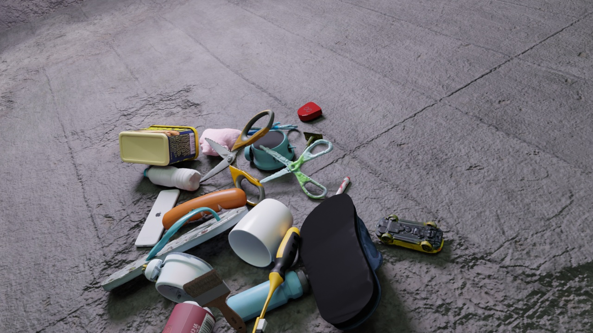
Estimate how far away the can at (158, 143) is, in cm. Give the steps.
Edge pixels: (119, 144), (199, 144)
Actual size ≈ 17.5 cm
Size in the image = 199 − 119 = 80 px
Focal length ≈ 430 px
Depth = focal length × actual size / size in the image = 430 × 17.5 / 80 = 94.1 cm
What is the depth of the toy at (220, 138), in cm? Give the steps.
Edge pixels: (198, 140), (237, 138)
Actual size ≈ 8.6 cm
Size in the image = √((237 − 198)² + (140 − 138)²) = 39 px
Depth = focal length × actual size / size in the image = 430 × 8.6 / 39 = 94.8 cm
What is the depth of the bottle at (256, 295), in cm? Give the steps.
Edge pixels: (232, 309), (306, 277)
Actual size ≈ 12.0 cm
Size in the image = √((306 − 232)² + (309 − 277)²) = 81 px
Depth = focal length × actual size / size in the image = 430 × 12.0 / 81 = 63.7 cm
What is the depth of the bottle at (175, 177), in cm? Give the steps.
Edge pixels: (143, 171), (199, 181)
Actual size ≈ 12.0 cm
Size in the image = √((199 − 143)² + (181 − 171)²) = 57 px
Depth = focal length × actual size / size in the image = 430 × 12.0 / 57 = 90.5 cm
